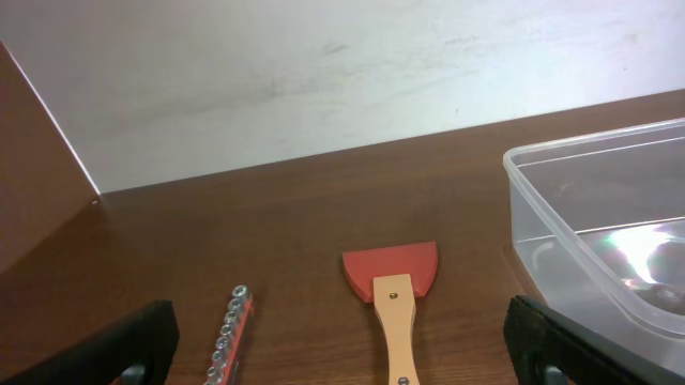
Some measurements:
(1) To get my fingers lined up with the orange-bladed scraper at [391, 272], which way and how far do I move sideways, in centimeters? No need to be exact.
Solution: It comes to 5 cm right.
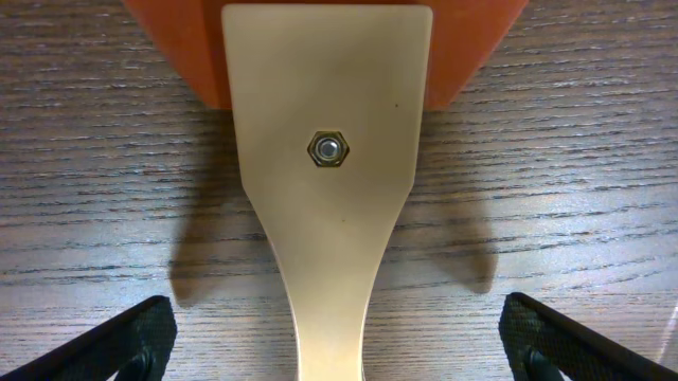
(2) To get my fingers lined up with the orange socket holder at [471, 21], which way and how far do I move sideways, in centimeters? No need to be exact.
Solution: It comes to 2 cm right.
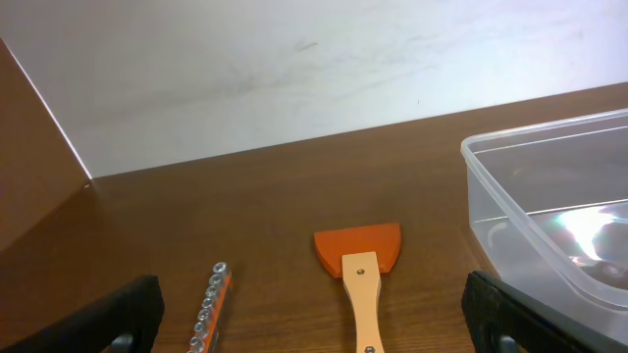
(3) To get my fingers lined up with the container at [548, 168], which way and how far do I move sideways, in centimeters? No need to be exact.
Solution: It comes to 22 cm right.
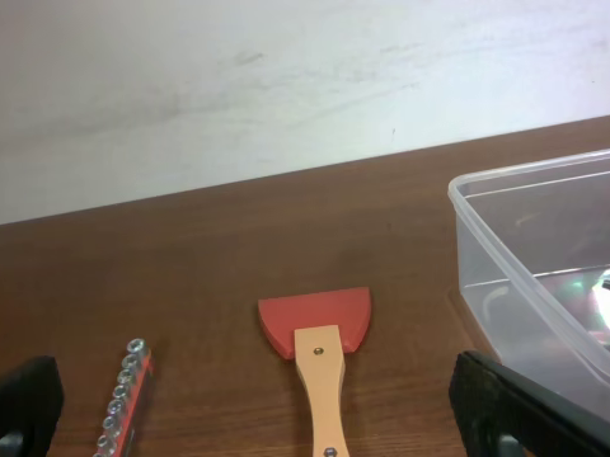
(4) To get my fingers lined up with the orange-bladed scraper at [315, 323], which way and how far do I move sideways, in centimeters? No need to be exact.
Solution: It comes to 5 cm right.
